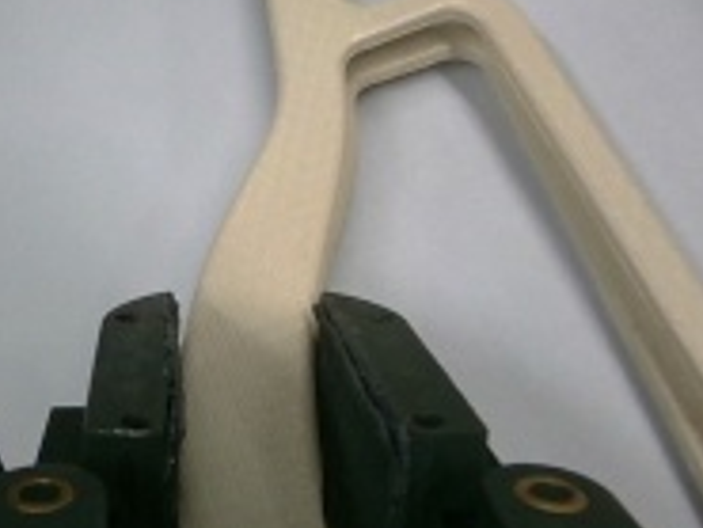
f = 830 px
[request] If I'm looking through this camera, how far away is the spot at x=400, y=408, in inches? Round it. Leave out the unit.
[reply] 3
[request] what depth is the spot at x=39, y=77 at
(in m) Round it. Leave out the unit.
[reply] 0.14
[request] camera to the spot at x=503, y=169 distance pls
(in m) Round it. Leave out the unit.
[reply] 0.13
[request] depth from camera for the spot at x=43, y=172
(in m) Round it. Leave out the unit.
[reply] 0.13
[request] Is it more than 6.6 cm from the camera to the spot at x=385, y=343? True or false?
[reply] true
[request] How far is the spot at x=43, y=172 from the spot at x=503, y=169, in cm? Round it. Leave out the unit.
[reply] 7
